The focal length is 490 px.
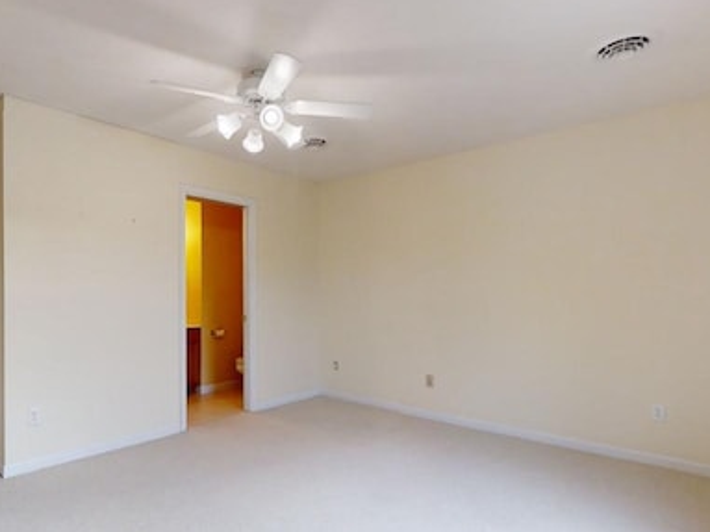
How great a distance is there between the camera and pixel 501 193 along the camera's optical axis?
437 centimetres

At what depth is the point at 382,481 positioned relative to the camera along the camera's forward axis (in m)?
3.10

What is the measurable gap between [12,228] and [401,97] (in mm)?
2698

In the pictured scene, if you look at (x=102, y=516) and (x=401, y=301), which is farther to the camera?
(x=401, y=301)

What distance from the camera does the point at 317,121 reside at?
369 cm

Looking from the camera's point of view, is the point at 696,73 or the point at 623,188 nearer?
the point at 696,73

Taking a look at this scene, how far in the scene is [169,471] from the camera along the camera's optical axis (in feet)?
9.90

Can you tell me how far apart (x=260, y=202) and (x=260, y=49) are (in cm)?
241

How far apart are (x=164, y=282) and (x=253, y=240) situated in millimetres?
1164

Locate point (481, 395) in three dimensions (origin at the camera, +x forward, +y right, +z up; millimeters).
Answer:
(4403, 1060, -1147)

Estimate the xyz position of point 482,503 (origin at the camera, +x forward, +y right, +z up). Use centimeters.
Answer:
(285, 71, -137)

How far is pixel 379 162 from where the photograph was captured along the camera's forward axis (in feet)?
16.0

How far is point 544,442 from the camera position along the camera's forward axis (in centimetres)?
406

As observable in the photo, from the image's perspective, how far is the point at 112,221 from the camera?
3.49 metres

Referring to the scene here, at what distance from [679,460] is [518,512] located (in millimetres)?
1481

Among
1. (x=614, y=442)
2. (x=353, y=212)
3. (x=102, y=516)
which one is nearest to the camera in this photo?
(x=102, y=516)

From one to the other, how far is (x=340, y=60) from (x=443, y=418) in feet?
10.7

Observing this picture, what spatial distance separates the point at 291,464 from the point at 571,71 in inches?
118

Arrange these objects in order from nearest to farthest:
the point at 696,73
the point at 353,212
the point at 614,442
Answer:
1. the point at 696,73
2. the point at 614,442
3. the point at 353,212

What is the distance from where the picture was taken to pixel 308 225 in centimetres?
549

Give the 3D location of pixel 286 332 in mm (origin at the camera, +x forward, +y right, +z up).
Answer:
(5098, -764, -719)

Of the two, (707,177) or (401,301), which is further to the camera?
(401,301)

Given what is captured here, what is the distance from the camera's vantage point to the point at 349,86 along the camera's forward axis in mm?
3062
